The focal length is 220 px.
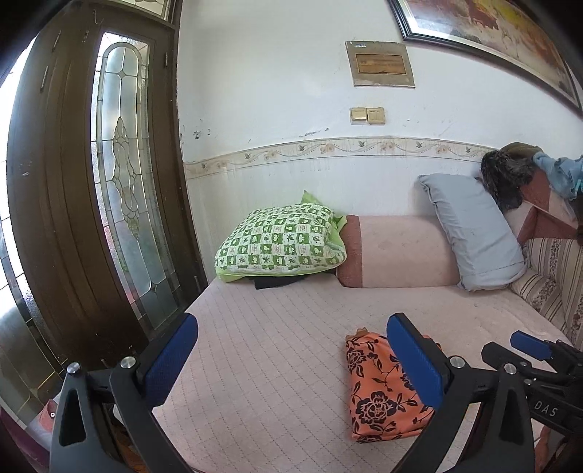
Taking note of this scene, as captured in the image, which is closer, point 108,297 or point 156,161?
point 108,297

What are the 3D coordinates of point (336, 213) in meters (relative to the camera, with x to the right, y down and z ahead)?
(0.218, -0.170, 1.029)

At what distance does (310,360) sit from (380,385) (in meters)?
0.194

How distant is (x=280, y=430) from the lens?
320 millimetres

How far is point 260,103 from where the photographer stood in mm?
1001

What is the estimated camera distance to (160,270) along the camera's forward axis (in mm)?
1010

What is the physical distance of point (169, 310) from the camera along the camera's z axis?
1051mm

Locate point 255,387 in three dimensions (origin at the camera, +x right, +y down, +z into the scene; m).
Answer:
(-0.078, 0.308, 0.425)

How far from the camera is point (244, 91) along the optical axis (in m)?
0.987

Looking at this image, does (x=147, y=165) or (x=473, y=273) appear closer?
(x=473, y=273)

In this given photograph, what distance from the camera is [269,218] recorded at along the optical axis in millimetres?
872

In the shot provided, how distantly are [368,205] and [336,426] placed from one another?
975 mm

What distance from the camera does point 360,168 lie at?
39.71 inches

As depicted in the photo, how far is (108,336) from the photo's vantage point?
0.666 metres

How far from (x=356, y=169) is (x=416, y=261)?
530 millimetres

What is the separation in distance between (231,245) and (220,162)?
59.0 centimetres

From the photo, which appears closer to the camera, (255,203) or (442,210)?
(442,210)

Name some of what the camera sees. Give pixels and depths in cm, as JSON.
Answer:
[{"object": "grey-blue pillow", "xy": [473, 229], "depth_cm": 64.3}, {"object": "green checked pillow", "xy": [280, 247], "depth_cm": 78.1}, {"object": "pink quilted bed", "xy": [284, 334], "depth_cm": 60.6}, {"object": "pink bolster", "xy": [396, 250], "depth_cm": 81.0}]
